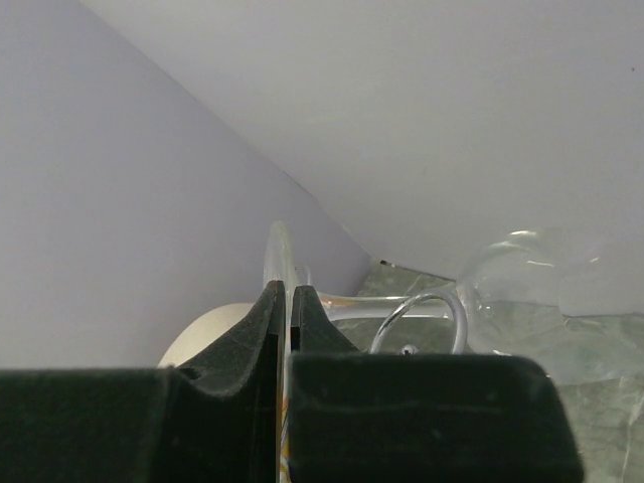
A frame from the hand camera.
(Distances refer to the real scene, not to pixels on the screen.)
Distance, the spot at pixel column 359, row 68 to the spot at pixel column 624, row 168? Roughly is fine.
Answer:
20 cm
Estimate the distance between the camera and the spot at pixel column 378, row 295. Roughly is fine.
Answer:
72 cm
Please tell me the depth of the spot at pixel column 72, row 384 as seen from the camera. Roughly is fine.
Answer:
3 cm
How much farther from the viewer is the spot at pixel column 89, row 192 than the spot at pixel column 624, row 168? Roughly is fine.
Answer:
29 cm
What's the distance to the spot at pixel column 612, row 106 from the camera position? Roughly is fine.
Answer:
25 cm
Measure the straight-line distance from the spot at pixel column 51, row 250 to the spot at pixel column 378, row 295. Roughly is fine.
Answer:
48 cm
